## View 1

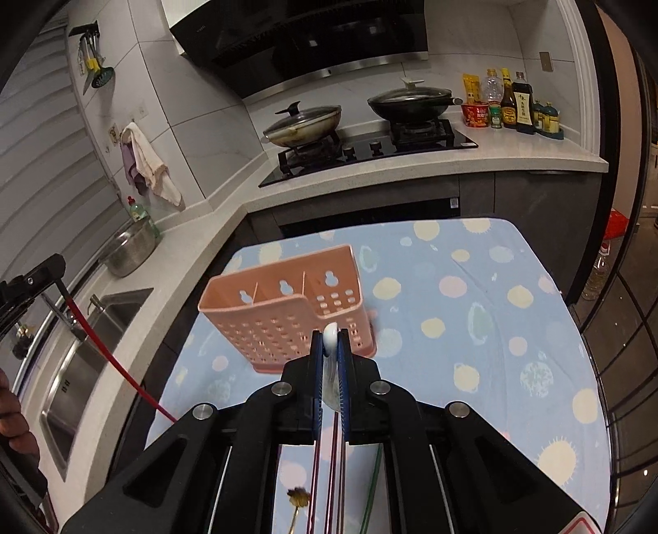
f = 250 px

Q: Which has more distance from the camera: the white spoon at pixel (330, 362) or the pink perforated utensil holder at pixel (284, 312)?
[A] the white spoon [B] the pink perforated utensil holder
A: B
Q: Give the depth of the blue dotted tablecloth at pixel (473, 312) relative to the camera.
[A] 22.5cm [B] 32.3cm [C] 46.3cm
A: B
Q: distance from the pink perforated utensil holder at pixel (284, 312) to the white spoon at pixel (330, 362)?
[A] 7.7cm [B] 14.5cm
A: B
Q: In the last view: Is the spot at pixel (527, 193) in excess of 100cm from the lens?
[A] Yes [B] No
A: B
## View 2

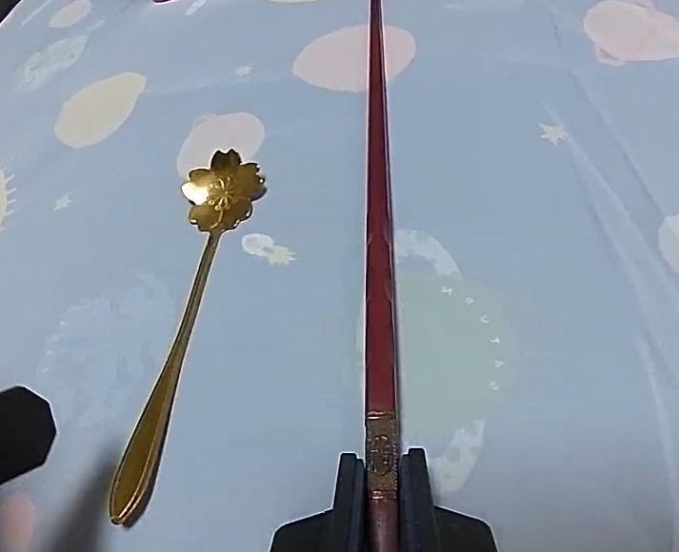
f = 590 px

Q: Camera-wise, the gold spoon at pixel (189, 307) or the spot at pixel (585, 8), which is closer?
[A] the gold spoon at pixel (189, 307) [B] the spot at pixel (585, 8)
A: A
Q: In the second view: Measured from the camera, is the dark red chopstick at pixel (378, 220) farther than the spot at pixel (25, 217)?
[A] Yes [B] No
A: B
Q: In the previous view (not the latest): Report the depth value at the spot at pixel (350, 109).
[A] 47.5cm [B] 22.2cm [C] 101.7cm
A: C
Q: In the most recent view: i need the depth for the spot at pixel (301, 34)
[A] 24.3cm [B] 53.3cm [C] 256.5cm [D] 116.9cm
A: A
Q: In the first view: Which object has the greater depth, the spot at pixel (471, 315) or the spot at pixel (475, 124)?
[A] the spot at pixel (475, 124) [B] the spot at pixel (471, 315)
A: A
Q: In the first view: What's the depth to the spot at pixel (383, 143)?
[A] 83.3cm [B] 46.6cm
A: A
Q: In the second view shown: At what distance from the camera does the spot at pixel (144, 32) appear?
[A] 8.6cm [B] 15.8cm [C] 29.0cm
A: C
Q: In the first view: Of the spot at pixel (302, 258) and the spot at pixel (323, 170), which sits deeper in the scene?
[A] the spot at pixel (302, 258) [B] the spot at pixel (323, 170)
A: B
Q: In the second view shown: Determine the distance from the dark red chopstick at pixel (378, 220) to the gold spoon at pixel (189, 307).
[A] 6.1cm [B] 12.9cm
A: A
